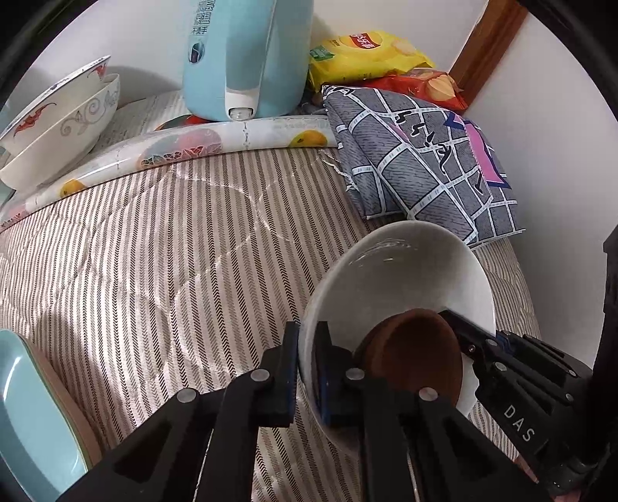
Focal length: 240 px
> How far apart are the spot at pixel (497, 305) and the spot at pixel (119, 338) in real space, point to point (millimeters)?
357 mm.
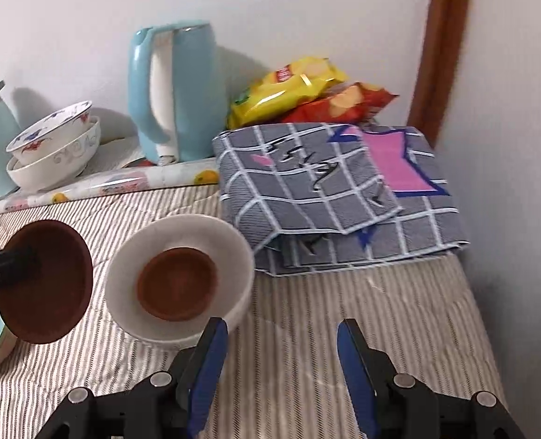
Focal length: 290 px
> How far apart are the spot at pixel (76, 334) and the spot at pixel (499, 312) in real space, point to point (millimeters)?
549 mm.
